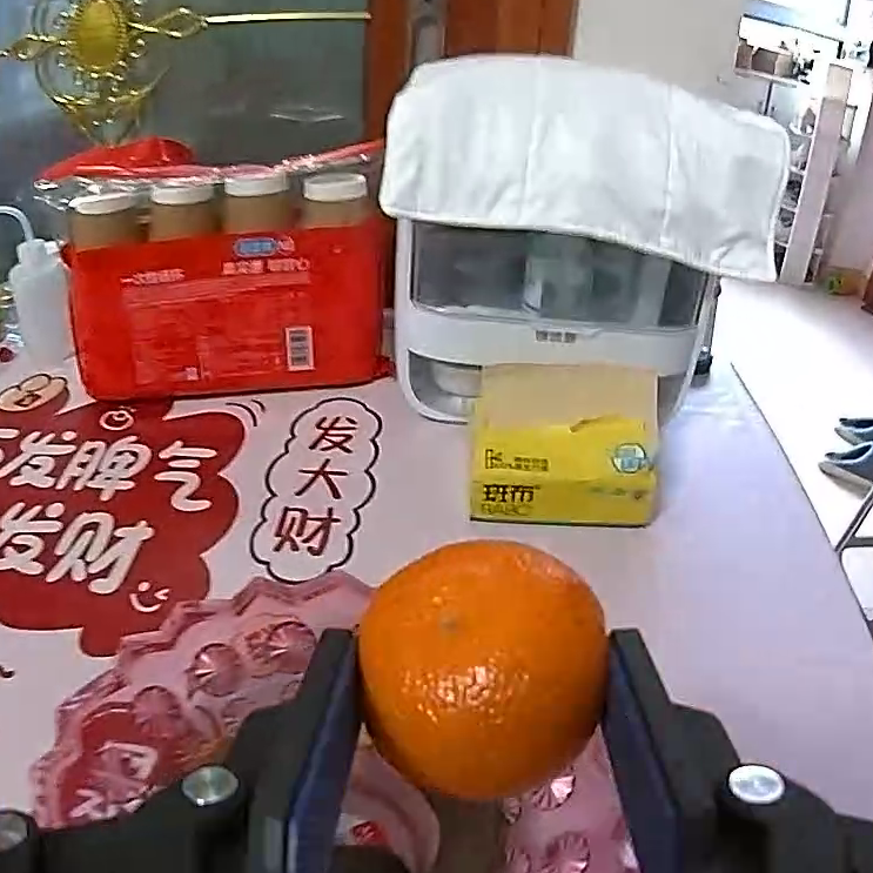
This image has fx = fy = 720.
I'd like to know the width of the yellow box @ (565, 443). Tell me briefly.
I'd put it at 13.3 centimetres.
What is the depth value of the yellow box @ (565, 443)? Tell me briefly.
Somewhere near 50.7 centimetres.
